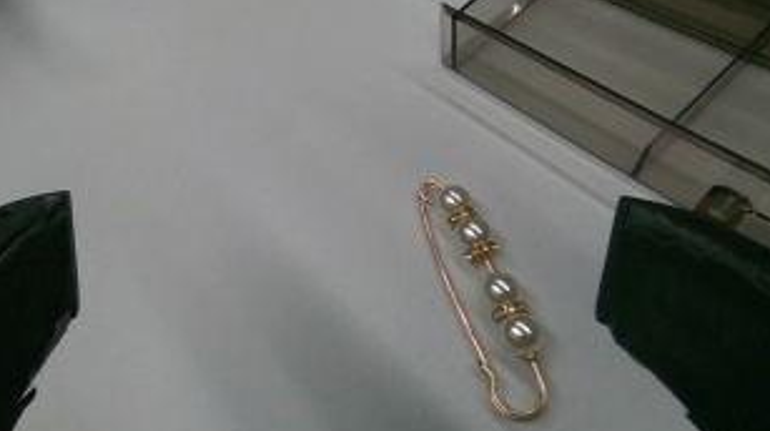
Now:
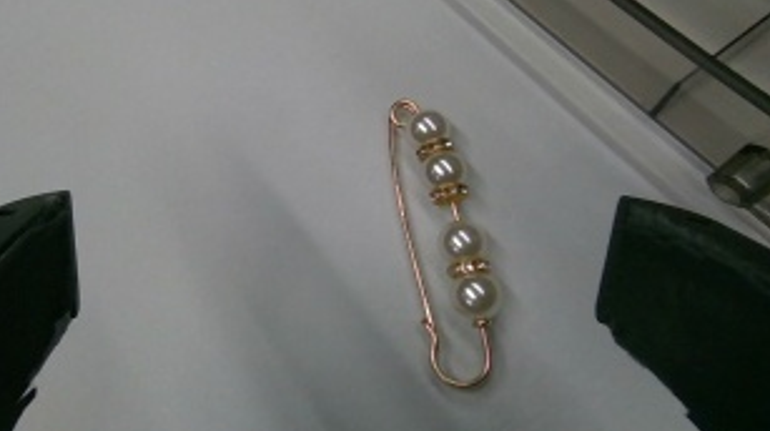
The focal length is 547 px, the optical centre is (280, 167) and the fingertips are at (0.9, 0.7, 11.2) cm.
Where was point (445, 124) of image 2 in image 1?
[468, 195]
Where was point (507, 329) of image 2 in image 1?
[553, 363]
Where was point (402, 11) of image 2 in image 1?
[414, 113]
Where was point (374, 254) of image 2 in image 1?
[417, 311]
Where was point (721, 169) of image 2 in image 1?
[696, 208]
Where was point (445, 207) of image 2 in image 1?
[479, 265]
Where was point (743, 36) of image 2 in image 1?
[689, 107]
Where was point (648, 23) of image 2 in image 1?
[615, 101]
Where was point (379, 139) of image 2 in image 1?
[411, 215]
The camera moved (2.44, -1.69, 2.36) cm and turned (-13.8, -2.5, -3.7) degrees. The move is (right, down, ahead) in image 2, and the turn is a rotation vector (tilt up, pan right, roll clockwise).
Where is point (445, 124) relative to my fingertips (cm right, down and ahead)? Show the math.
Match in image 1: (468, 195)
Lens distortion: small
With the camera's turn undone = (468, 195) rotated by (13.8, 2.5, 3.7) degrees = (500, 75)
Disparity in x = 500 - 445 = 55 px
Pixels from centre = 500 - 280 = 220 px
Depth = (focal length × move right - pixels from centre × move ahead) / disparity = (547 × 2.44 - 220 × 2.36) / 55 = (1334.68 - 519.2) / 55 = 815.48 / 55 = 14.8 cm
Right of the camera = (x - centre x) × depth / focal length = (445 - 280) × 14.8 / 547 = 4.5 cm
Down from the camera = (y - centre y) × depth / focal length = (124 - 167) × 14.8 / 547 = -1.2 cm
From the fingertips = (right, down, depth) - fingertips = (4.5, -1.2, 14.8) - (0.9, 0.7, 11.2) = (3.6, -1.9, 3.6) cm
Would the fingertips close on that exact spot? no
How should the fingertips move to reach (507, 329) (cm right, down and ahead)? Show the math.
Match in image 1: (553, 363)
Lens distortion: small
With the camera's turn undone = (553, 363) rotated by (13.8, 2.5, 3.7) degrees = (558, 243)
Disparity in y = 243 - 329 = -86 px
Pixels from centre = 243 - 167 = 76 px
Depth = (focal length × move down - pixels from centre × move ahead) / disparity = (547 × (-1.69) - 76 × 2.36) / (-86) = (-924.43 - 179.36) / (-86) = -1103.79 / (-86) = 12.8 cm
Right of the camera = (x - centre x) × depth / focal length = (507 - 280) × 12.8 / 547 = 5.3 cm
Down from the camera = (y - centre y) × depth / focal length = (329 - 167) × 12.8 / 547 = 3.8 cm
From the fingertips = (right, down, depth) - fingertips = (5.3, 3.8, 12.8) - (0.9, 0.7, 11.2) = (4.4, 3.1, 1.6) cm
Would the fingertips close on that exact spot? no
